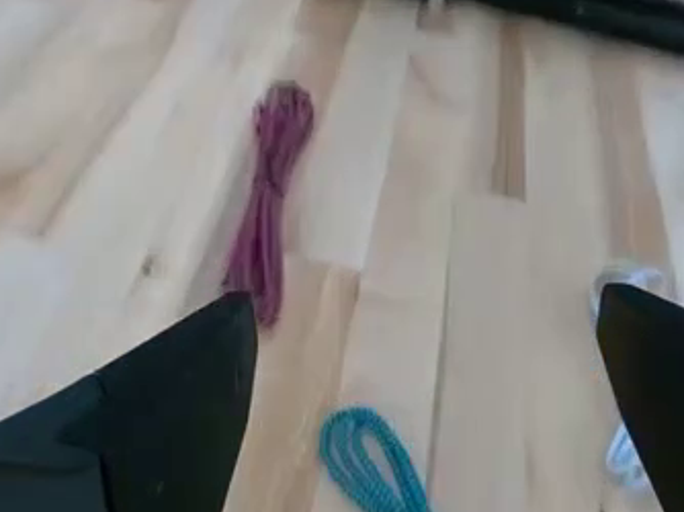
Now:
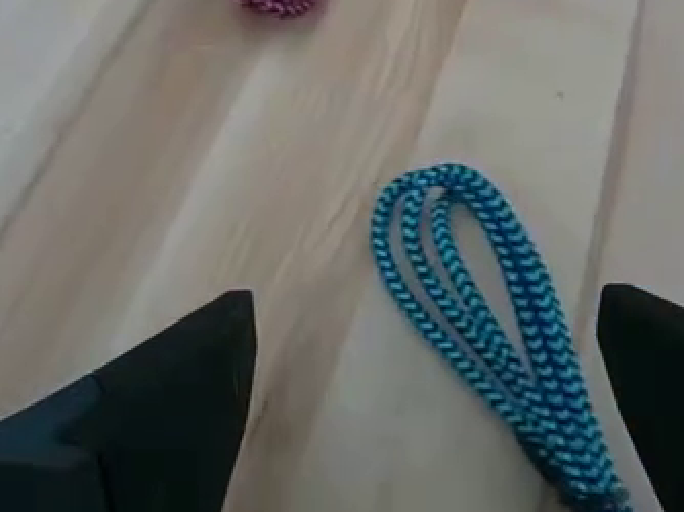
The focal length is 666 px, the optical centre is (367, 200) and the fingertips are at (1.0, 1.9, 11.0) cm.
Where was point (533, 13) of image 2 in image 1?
[390, 311]
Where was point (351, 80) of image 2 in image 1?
[299, 359]
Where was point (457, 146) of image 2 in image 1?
[359, 394]
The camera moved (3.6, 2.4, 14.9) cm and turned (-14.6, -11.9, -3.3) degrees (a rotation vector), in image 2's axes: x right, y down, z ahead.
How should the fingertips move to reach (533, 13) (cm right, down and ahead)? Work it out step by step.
In image 1: (390, 311)
Lens distortion: small
Corrected for the turn = (390, 311) rotated by (14.6, 11.9, 3.3) degrees = (530, 146)
Shift in y = 146 − 13 = 133 px
Pixels from centre = 146 − 200 = -54 px
Depth = (focal length × move down − pixels from centre × move ahead) / shift = (666 × 2.4 − (-54) × 14.9) / 133 = (1598.4 − (-804.6)) / 133 = 2403 / 133 = 18.1 cm
Right of the camera = (x − centre x) × depth / focal length = (533 − 367) × 18.1 / 666 = 4.5 cm
Down from the camera = (y − centre y) × depth / focal length = (13 − 200) × 18.1 / 666 = -5.1 cm
Offset = (right, down, depth) − fingertips = (4.5, -5.1, 18.1) − (1.0, 1.9, 11.0) = (3.5, -7.0, 7.1) cm
If I closed now, would that point be between the fingertips? no
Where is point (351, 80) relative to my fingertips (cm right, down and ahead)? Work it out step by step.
In image 1: (299, 359)
Lens distortion: small
Corrected for the turn = (299, 359) rotated by (14.6, 11.9, 3.3) degrees = (434, 186)
Shift in y = 186 − 80 = 106 px
Pixels from centre = 186 − 200 = -14 px
Depth = (focal length × move down − pixels from centre × move ahead) / shift = (666 × 2.4 − (-14) × 14.9) / 106 = (1598.4 − (-208.6)) / 106 = 1807 / 106 = 17.0 cm
Right of the camera = (x − centre x) × depth / focal length = (351 − 367) × 17.0 / 666 = -0.4 cm
Down from the camera = (y − centre y) × depth / focal length = (80 − 200) × 17.0 / 666 = -3.1 cm
Offset = (right, down, depth) − fingertips = (-0.4, -3.1, 17.0) − (1.0, 1.9, 11.0) = (-1.4, -5.0, 6.0) cm
If I closed now, would that point be between the fingertips? no
